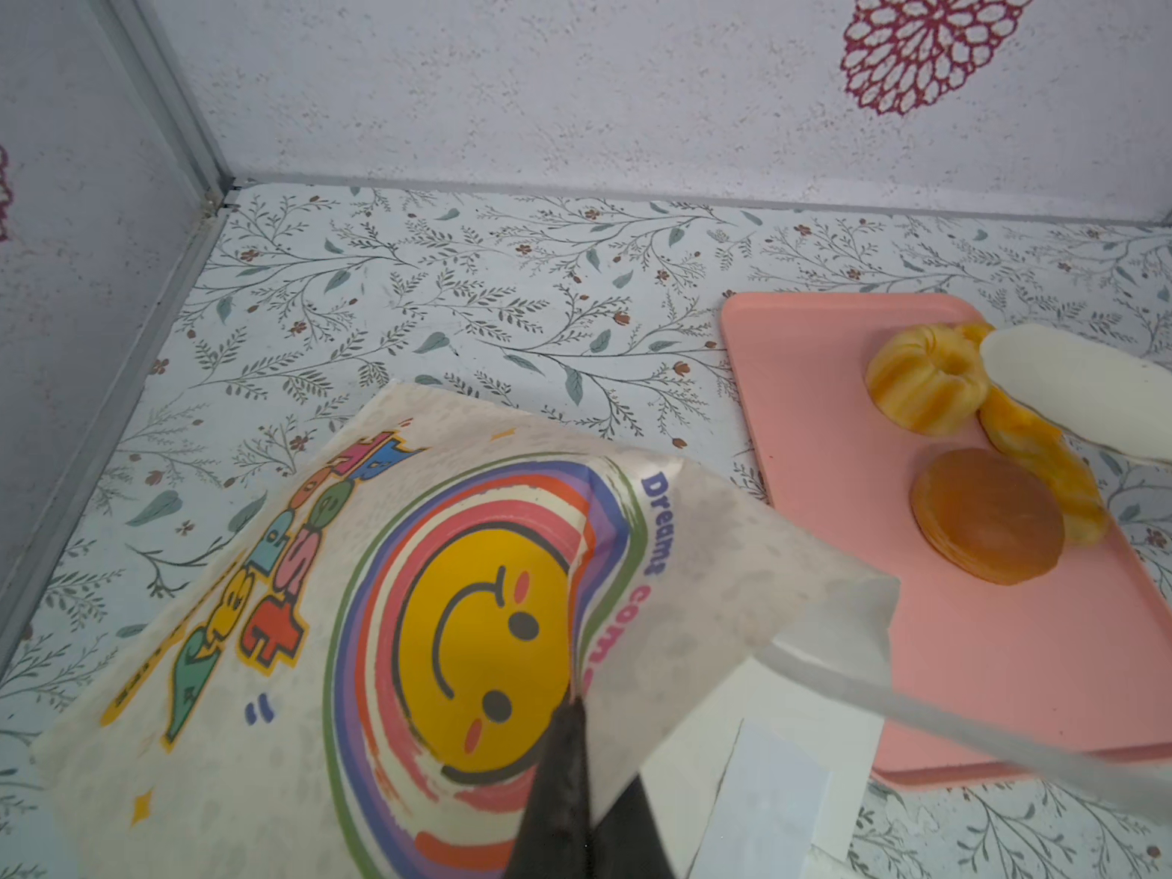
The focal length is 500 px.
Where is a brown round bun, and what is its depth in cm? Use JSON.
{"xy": [988, 512], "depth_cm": 35.0}
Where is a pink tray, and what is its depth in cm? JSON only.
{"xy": [1063, 658], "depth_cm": 34.4}
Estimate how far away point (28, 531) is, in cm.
37.7
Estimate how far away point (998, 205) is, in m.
0.640
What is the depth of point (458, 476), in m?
0.168
